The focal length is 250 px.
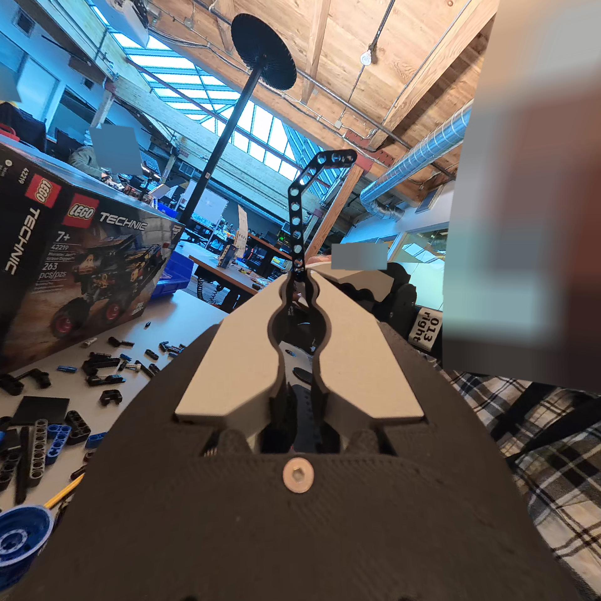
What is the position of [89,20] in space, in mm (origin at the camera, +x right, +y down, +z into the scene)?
(-3979, -5285, 4759)

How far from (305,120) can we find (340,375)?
15.845ft

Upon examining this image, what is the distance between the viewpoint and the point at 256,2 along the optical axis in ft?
9.81

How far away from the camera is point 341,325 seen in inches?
3.69

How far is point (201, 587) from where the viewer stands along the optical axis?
1.46 inches

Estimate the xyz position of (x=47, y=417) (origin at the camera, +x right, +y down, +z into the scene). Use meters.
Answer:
(-0.217, 0.101, 0.216)

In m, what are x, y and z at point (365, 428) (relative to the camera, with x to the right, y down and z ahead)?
(0.016, 0.032, 0.063)

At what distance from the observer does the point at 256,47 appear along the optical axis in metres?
1.39

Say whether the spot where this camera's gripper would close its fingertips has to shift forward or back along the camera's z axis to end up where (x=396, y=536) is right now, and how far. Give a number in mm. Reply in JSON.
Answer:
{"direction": "back", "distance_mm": 110}

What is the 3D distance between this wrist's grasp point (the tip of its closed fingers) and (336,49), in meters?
4.19

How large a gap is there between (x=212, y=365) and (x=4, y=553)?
17.8 centimetres

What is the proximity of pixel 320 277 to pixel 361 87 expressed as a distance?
438.8 cm

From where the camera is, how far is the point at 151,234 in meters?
0.36

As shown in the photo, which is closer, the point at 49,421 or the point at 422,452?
the point at 422,452

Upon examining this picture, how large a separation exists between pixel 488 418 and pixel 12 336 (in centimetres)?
47.8

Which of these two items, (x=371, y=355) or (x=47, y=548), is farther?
(x=371, y=355)

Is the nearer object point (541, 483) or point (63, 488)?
point (63, 488)

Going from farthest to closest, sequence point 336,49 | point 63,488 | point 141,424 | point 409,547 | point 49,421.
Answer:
point 336,49
point 49,421
point 63,488
point 141,424
point 409,547

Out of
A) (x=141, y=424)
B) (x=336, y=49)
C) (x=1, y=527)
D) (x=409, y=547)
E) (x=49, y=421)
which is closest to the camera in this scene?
(x=409, y=547)

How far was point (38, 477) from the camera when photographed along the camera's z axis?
17.2 centimetres

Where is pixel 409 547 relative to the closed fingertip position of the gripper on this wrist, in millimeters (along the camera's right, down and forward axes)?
(17, 55, -111)

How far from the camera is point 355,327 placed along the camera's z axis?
9.2 cm

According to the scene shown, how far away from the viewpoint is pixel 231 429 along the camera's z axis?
60mm

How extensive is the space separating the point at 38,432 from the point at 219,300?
2.80 m

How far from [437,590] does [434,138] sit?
3175 mm

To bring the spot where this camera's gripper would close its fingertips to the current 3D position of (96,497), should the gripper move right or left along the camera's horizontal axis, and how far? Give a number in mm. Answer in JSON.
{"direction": "left", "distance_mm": 40}

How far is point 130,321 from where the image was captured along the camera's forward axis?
436 mm
